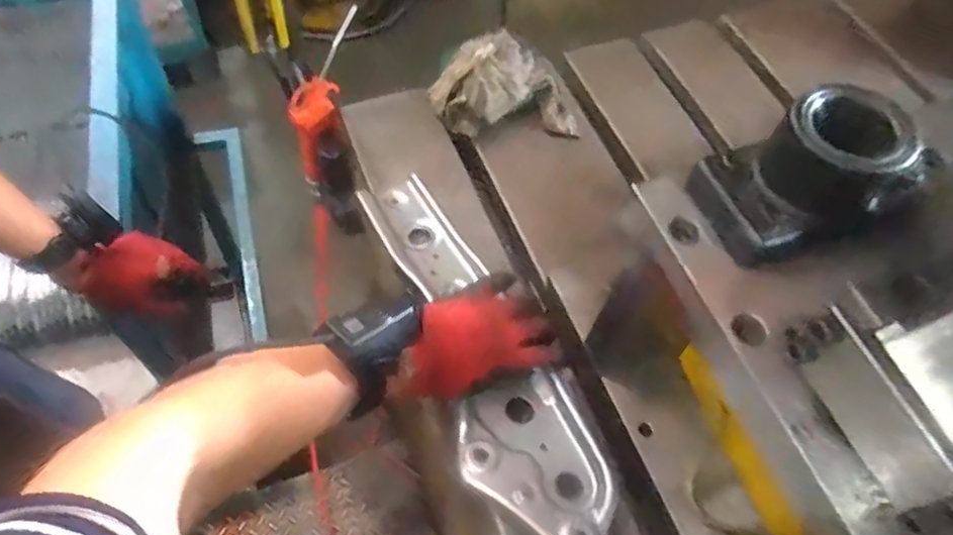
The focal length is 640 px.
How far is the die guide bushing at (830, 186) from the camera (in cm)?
40.0
